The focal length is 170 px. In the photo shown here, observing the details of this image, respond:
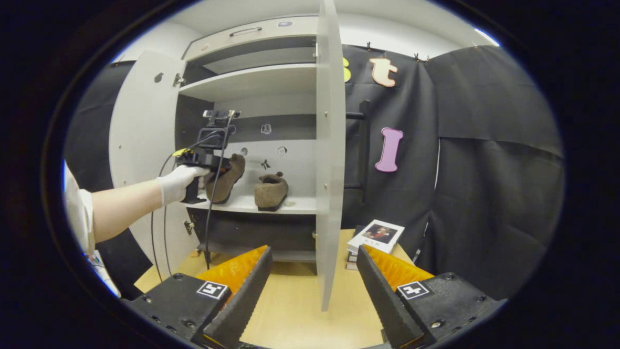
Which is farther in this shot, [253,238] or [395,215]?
[395,215]

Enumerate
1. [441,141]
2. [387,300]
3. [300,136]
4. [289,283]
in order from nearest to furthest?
[387,300] < [289,283] < [300,136] < [441,141]

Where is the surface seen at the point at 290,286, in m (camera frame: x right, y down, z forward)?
(-0.071, 0.441, 0.460)

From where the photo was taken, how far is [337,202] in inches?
7.36

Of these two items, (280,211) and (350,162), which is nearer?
(280,211)

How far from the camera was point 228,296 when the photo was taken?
58mm

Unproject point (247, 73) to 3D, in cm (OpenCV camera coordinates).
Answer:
(-18.4, -33.8, 38.3)

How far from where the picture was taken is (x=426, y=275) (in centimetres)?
6.9

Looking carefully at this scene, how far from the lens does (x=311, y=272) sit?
537 mm

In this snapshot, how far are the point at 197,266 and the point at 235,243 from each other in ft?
0.82

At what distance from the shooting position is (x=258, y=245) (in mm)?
537

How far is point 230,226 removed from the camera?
2.152 ft

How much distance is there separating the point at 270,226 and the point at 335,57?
0.70 m

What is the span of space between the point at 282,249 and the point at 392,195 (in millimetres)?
780

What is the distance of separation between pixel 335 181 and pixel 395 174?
906 millimetres

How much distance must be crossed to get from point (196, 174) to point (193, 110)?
0.39m

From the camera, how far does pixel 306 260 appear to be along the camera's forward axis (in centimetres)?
46.7

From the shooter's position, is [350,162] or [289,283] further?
[350,162]

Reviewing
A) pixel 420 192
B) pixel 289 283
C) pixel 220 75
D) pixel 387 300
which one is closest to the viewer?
pixel 387 300

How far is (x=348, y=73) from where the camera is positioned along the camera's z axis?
0.85 m

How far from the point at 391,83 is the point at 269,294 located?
137.1 centimetres

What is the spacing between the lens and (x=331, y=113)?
16.2 centimetres

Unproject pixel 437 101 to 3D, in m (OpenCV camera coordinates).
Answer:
(0.829, -0.568, 0.760)
